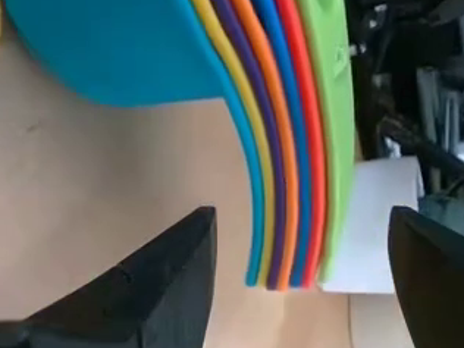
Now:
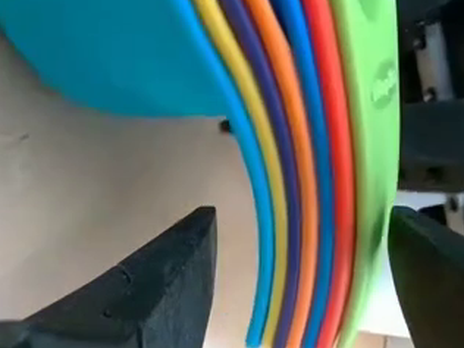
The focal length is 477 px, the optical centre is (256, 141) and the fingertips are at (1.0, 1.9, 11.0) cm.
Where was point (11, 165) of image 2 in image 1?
[25, 155]
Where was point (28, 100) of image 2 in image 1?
[35, 94]
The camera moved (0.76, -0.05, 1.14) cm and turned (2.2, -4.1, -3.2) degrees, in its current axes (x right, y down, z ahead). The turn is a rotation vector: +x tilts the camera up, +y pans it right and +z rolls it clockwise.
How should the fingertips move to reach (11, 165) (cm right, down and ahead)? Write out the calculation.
Same point in image 1: (25, 155)
Lens distortion: small
Without the rotation = (25, 155) rotated by (-2.2, 4.1, 3.2) degrees = (65, 161)
Disparity in x = 65 - 11 = 54 px
Pixels from centre = 65 - 256 = -191 px
Depth = (focal length * move right - pixels from centre * move ahead) / disparity = (477 * 0.76 - (-191) * 1.14) / 54 = (362.52 - (-217.74)) / 54 = 580.26 / 54 = 10.7 cm
Right of the camera = (x - centre x) * depth / focal length = (11 - 256) * 10.7 / 477 = -5.5 cm
Down from the camera = (y - centre y) * depth / focal length = (165 - 141) * 10.7 / 477 = 0.5 cm
From the fingertips = (right, down, depth) - fingertips = (-5.5, 0.5, 10.7) - (1.0, 1.9, 11.0) = (-6.5, -1.4, -0.3) cm
Between the fingers? no
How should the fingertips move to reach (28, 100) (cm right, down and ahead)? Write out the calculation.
Same point in image 1: (35, 94)
Lens distortion: small
Without the rotation = (35, 94) rotated by (-2.2, 4.1, 3.2) degrees = (78, 103)
Disparity in x = 78 - 28 = 50 px
Pixels from centre = 78 - 256 = -178 px
Depth = (focal length * move right - pixels from centre * move ahead) / disparity = (477 * 0.76 - (-178) * 1.14) / 50 = (362.52 - (-202.92)) / 50 = 565.44 / 50 = 11.3 cm
Right of the camera = (x - centre x) * depth / focal length = (28 - 256) * 11.3 / 477 = -5.4 cm
Down from the camera = (y - centre y) * depth / focal length = (100 - 141) * 11.3 / 477 = -1.0 cm
From the fingertips = (right, down, depth) - fingertips = (-5.4, -1.0, 11.3) - (1.0, 1.9, 11.0) = (-6.4, -2.9, 0.3) cm
Between the fingers? no
